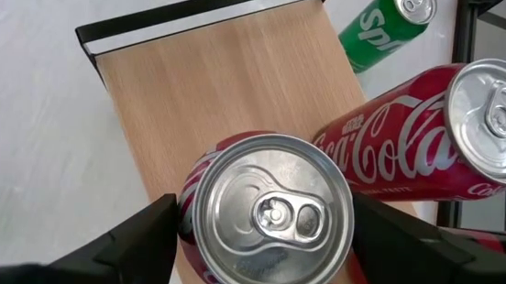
Q: After a 100mm push forward along its pointing axis, is the end effector still shy of the green can at pixel column 395, row 18?
A) Yes
B) No
A: A
Q: how much up/down does the arm need to go, in the gripper's frame, to face the can lid at pixel column 487, row 111 straight on
A) 32mm up
B) 32mm down
A: A
Q: Measure how far the red Coca-Cola can at pixel column 430, row 144 is from the gripper's fingertips.
A) 80mm
B) 307mm
C) 602mm
D) 156mm
A: A
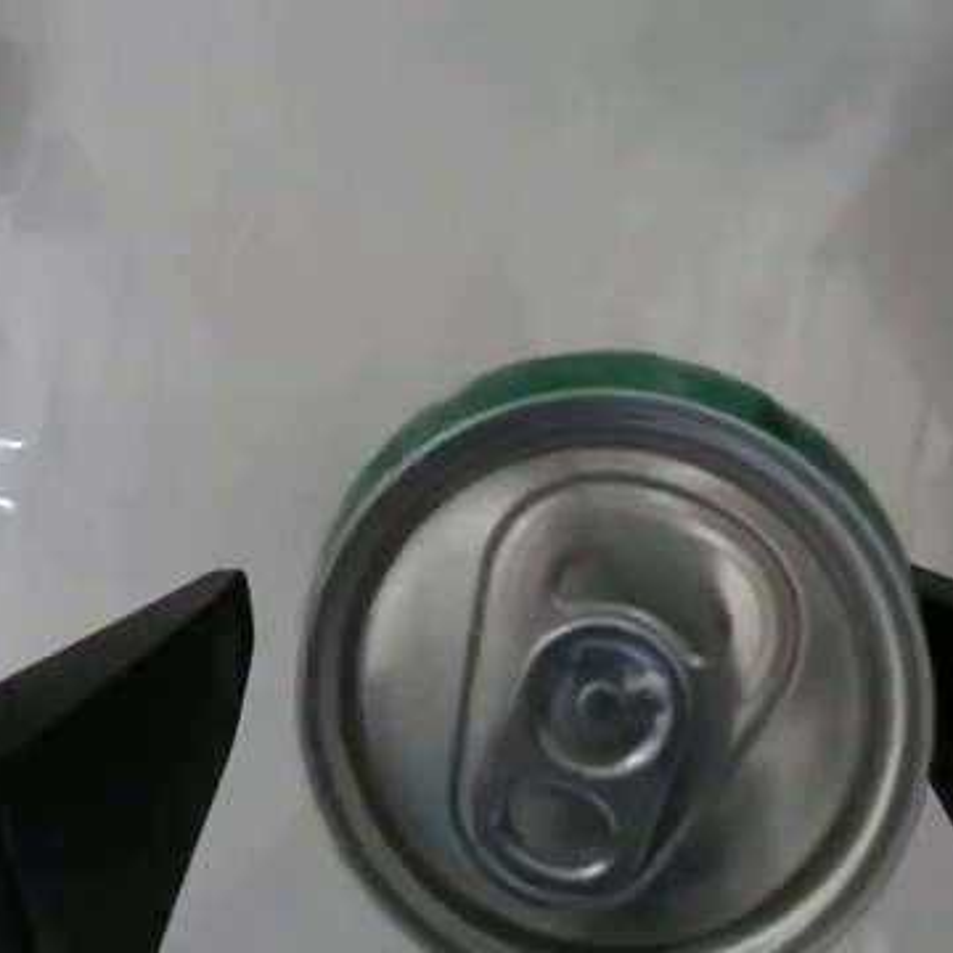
Q: Measure how far the green canned beverage at pixel column 620, row 692 is from the gripper's fingertips.
A) 64mm
B) 30mm
A: B
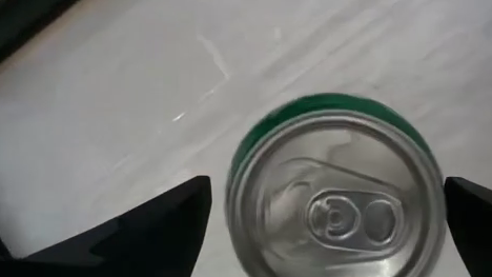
Q: Measure how far the green canned beverage at pixel column 335, row 203 is from the gripper's fingertips.
A) 38mm
B) 19mm
A: B
